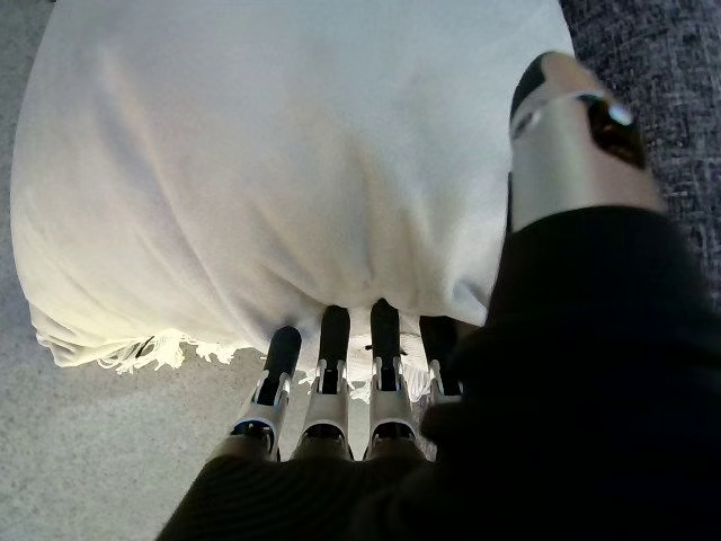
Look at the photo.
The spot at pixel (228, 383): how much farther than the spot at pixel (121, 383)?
45 millimeters
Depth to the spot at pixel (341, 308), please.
141 millimeters
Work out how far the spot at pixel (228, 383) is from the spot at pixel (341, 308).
222 millimeters
